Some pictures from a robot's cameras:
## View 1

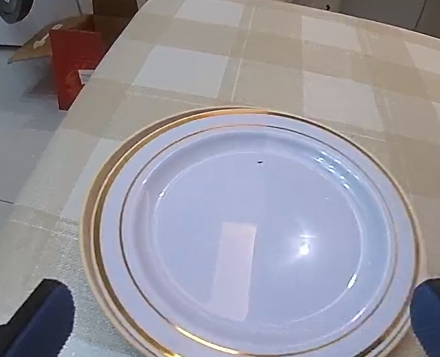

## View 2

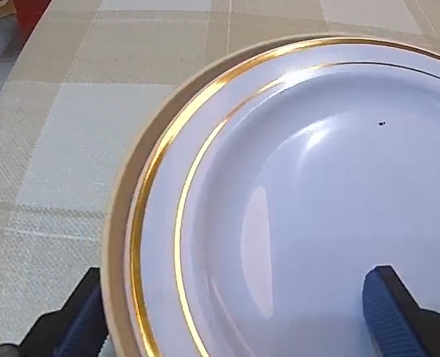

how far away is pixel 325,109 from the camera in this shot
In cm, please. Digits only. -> 15.1
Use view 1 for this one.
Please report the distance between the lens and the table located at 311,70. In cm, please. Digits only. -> 38.7
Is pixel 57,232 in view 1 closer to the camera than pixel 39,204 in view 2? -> no
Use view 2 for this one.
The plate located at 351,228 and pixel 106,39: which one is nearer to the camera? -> plate located at 351,228
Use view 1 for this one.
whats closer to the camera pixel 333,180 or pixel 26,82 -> pixel 333,180
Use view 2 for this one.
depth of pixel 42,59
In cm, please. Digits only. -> 21.3
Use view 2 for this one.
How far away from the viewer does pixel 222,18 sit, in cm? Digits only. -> 23.8
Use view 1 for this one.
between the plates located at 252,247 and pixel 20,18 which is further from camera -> pixel 20,18
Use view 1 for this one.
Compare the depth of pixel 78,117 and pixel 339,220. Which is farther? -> pixel 78,117
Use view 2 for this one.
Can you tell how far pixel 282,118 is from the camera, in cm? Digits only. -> 14.6
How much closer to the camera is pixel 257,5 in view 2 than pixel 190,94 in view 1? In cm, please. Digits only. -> 8.6
